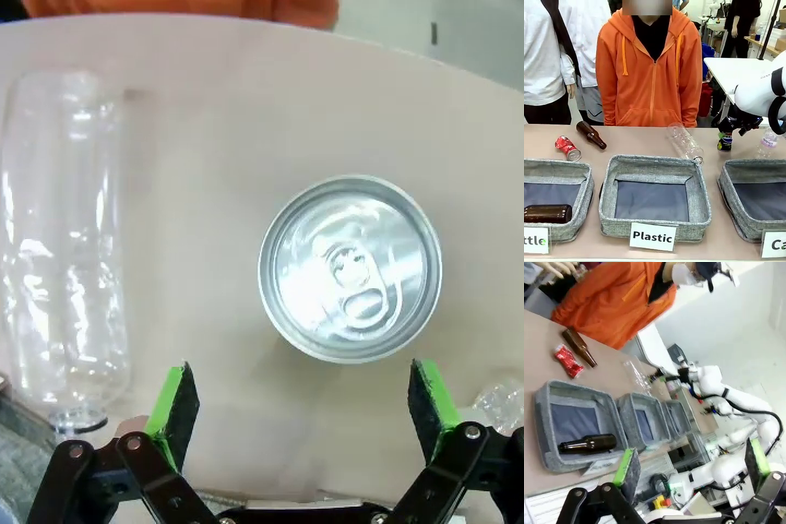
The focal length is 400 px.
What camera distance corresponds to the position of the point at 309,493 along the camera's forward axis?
246 millimetres

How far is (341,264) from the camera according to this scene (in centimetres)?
11.4

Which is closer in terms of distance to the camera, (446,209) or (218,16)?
(446,209)

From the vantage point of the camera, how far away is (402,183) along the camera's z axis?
9.21 inches

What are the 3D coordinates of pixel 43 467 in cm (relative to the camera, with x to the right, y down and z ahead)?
(-16.4, 14.9, 23.5)

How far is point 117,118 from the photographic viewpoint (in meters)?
0.267

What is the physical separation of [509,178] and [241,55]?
20.0 cm

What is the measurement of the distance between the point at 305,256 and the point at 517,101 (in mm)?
222

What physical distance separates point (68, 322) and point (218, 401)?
0.115 metres

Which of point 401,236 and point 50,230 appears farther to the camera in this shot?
point 50,230

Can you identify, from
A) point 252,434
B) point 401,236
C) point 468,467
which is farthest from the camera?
point 252,434

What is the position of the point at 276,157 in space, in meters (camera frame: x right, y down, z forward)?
(0.009, -0.066, 0.247)

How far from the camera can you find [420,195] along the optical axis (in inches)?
9.14

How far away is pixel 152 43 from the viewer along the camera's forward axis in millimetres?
262

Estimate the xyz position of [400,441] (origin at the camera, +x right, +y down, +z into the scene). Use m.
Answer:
(0.091, 0.120, 0.235)

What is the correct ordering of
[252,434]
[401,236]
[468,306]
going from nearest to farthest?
[401,236] → [468,306] → [252,434]

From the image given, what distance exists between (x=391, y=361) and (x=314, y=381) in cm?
5.1

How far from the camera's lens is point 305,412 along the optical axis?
0.807 feet

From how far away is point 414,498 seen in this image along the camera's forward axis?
0.074 metres

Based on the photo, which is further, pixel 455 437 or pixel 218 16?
pixel 218 16

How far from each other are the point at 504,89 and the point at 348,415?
24.8cm

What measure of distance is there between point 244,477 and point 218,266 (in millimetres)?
151

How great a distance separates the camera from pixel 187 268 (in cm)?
25.8
